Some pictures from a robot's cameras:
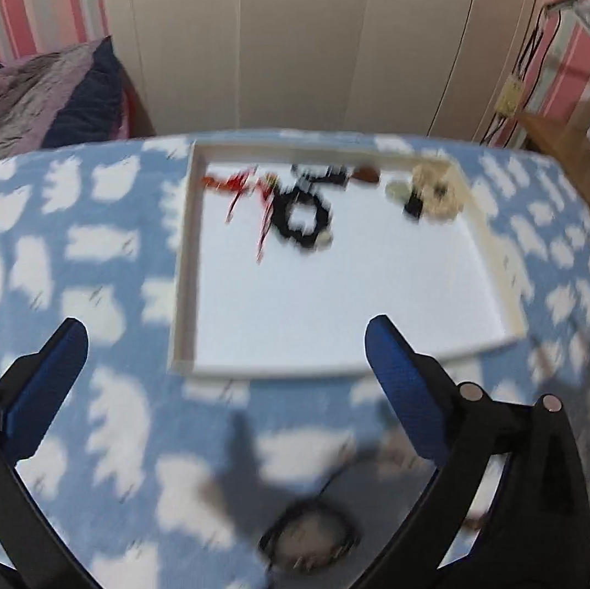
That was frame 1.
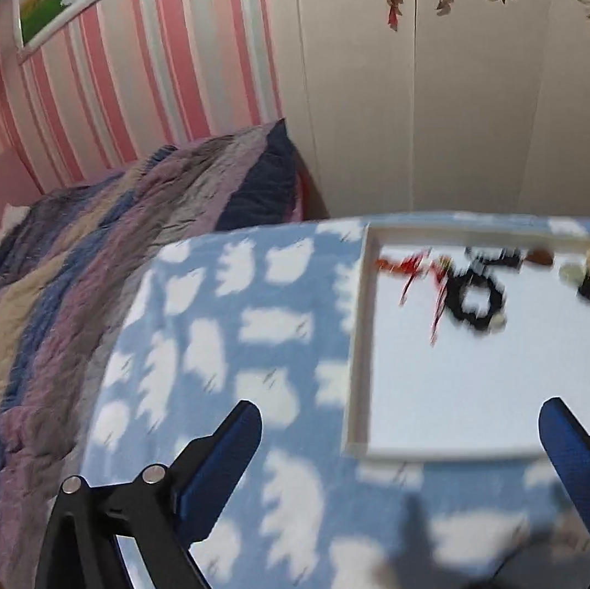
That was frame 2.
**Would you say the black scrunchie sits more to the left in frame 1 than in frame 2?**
yes

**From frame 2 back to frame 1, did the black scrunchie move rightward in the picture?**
no

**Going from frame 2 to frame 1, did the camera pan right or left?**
right

